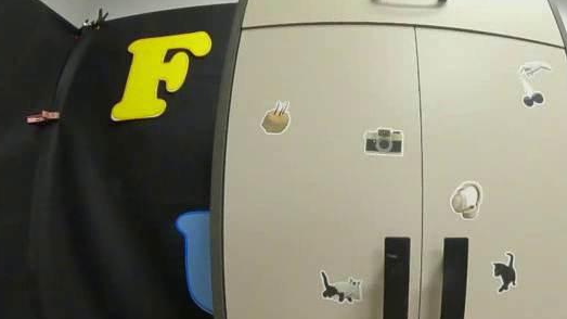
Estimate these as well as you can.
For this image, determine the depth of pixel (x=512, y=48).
It's roughly 41.8 centimeters from the lens.

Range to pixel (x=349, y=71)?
The camera is 45.7 centimeters from pixel (x=349, y=71).

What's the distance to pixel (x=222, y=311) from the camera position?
Estimated at 41.4 centimeters.

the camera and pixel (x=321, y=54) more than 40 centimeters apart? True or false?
True

